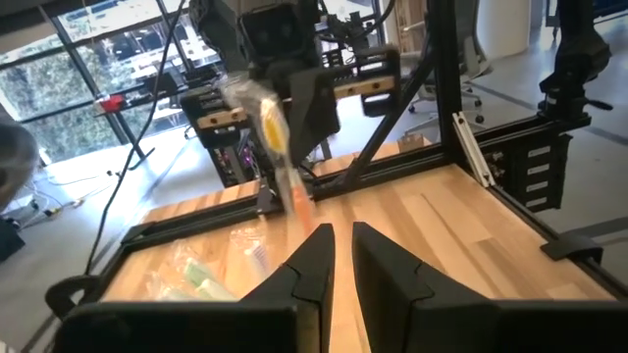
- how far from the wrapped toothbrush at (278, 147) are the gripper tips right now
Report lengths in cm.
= 10
